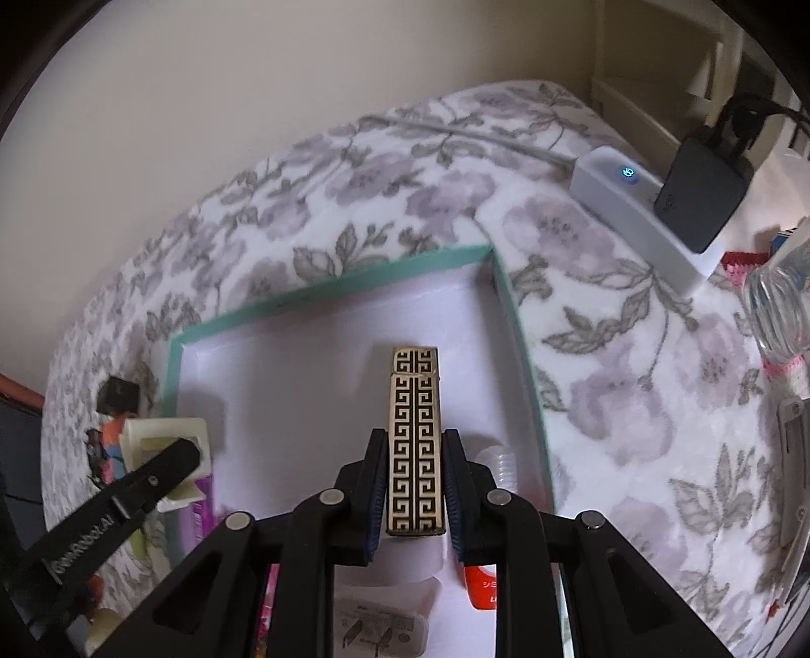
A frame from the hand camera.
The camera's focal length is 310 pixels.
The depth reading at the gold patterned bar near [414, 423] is 4.5 inches.
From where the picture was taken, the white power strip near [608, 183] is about 5.7 inches away.
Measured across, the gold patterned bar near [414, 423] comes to 0.7 inches.
